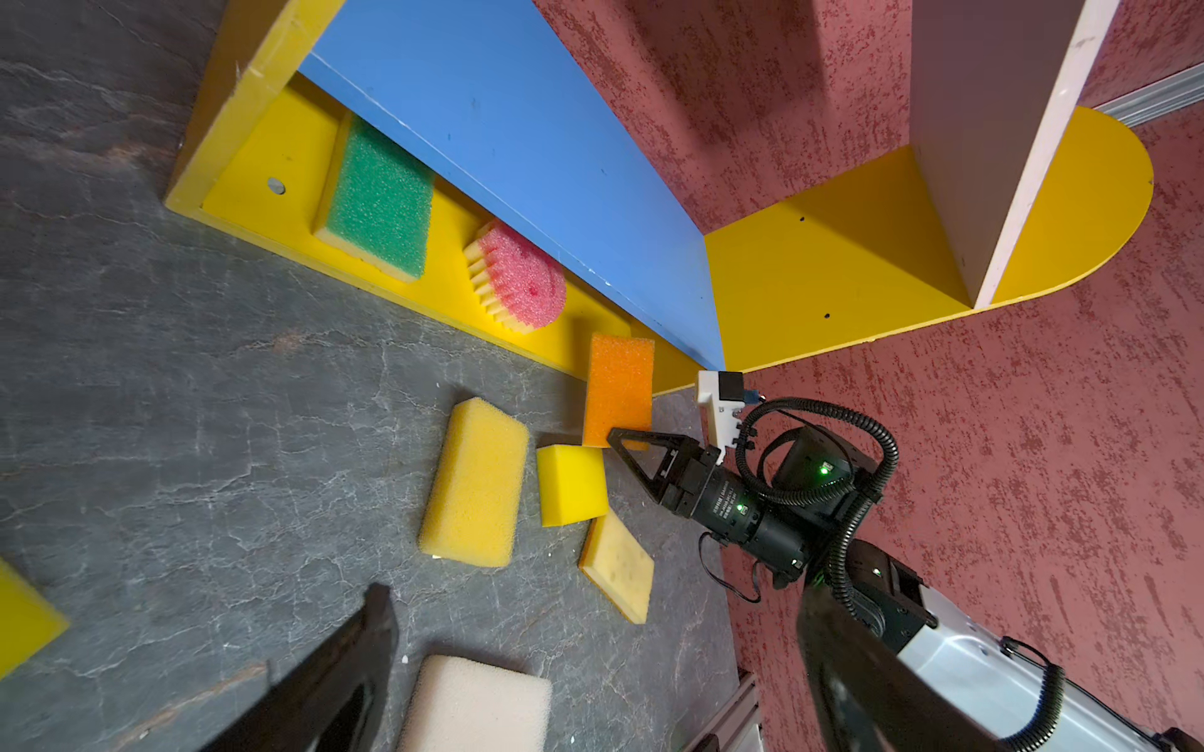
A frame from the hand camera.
Prompt: relative to the camera, is the cream rectangular foam sponge at (478,706) farther or closer than the golden sponge at (570,465)?
Response: closer

Prompt: What 3D move in camera directions (left/right, up/down, forward/back) takes the cream rectangular foam sponge at (478,706) to the position of the round pink-backed sponge at (520,288)? Report lengths in cm.
Response: 1.0 cm right, 28.3 cm up and 10.3 cm forward

Prompt: If the golden sponge at (570,465) were picked up and set down at the green sponge at (374,210), which way would it have moved across the image: left or right?
Response: left

Prompt: The cream rectangular foam sponge at (478,706) won't move. To reach it, does the golden sponge at (570,465) go up or down in the image?
Response: down

Prompt: Does the yellow sponge at (470,521) measure wider than 6 cm?
Response: yep

